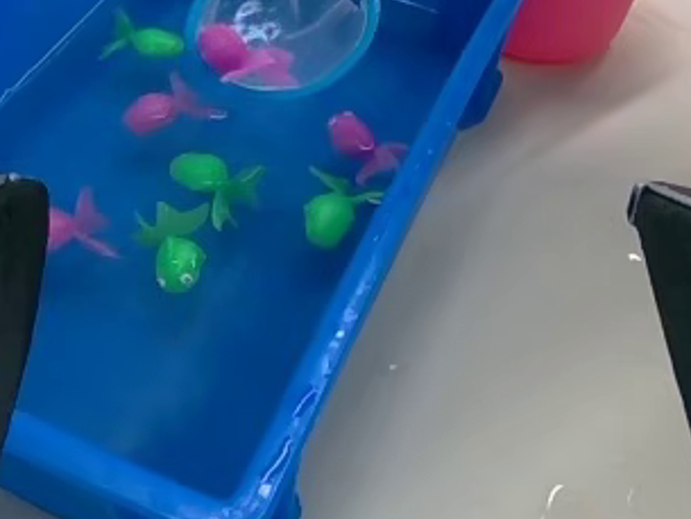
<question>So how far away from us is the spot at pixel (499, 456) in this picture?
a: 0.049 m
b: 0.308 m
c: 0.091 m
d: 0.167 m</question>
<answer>b</answer>
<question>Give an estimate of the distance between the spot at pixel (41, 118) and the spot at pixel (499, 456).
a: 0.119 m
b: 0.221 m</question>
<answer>b</answer>
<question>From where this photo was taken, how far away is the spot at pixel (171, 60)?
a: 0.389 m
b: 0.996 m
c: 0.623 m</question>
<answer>a</answer>
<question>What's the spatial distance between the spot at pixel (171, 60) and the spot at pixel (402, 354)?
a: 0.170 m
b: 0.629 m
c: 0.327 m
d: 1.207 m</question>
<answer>a</answer>
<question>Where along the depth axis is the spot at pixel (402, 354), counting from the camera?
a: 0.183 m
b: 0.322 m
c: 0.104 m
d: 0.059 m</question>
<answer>b</answer>
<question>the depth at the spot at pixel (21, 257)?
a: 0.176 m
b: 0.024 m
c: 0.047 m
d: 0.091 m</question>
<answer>d</answer>
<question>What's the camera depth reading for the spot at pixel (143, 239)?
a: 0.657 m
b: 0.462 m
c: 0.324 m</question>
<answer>c</answer>
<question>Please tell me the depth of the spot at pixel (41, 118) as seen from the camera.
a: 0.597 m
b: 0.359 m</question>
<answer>b</answer>
